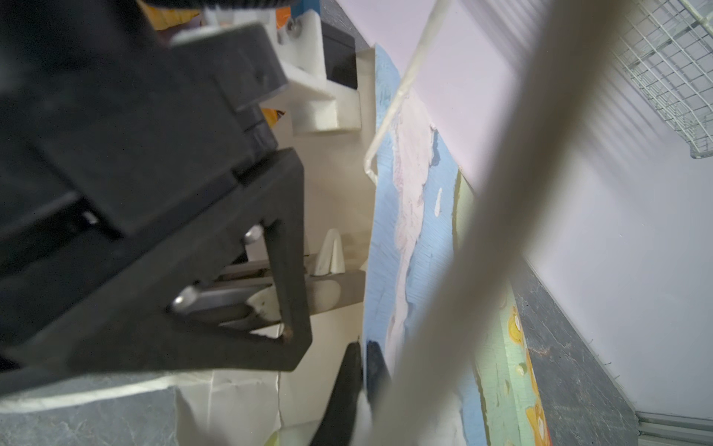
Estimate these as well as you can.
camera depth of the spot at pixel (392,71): 13.2 cm
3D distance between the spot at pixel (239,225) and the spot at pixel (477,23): 54.4 cm
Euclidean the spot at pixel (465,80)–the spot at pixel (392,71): 42.6 cm
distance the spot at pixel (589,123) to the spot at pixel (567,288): 29.1 cm
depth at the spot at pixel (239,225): 6.0 cm
